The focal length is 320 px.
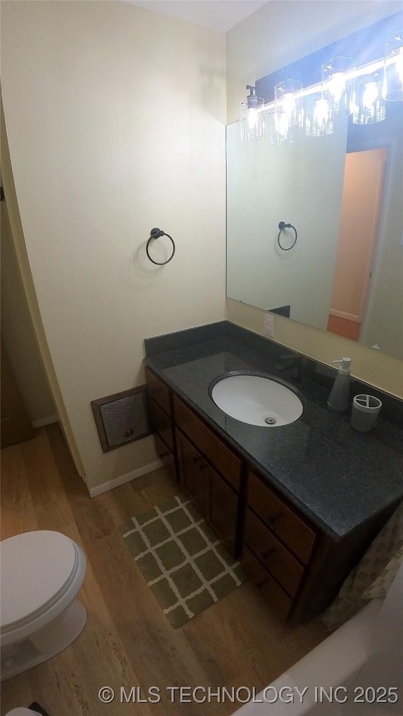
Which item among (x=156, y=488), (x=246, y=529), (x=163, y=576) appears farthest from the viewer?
(x=156, y=488)

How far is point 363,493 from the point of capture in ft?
2.97

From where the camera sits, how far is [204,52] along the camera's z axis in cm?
136

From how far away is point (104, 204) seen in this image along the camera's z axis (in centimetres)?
134

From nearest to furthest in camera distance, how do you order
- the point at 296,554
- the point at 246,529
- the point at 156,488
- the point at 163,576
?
the point at 296,554, the point at 246,529, the point at 163,576, the point at 156,488

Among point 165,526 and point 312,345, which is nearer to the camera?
point 312,345

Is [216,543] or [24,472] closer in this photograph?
[216,543]

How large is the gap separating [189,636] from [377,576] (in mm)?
800

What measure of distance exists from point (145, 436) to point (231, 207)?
4.51 ft

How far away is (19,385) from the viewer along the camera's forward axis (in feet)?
7.71

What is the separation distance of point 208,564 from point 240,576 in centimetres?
16

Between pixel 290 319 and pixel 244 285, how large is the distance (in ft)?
1.19

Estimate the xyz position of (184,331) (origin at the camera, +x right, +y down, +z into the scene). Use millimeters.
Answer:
(-93, -149, 1760)

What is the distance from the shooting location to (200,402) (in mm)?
1289

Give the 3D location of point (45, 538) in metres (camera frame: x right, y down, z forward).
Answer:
(-0.64, 0.74, 1.31)

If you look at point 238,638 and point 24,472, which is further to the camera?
point 24,472

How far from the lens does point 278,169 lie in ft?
4.48

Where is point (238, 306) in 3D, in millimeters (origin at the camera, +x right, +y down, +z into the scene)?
(208, -290, 1787)

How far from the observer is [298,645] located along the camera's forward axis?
4.14 feet

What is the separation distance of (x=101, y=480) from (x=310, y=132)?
6.56 ft

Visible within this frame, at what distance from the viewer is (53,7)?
106cm

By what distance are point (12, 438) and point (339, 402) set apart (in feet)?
7.32

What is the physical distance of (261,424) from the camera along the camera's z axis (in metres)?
1.36
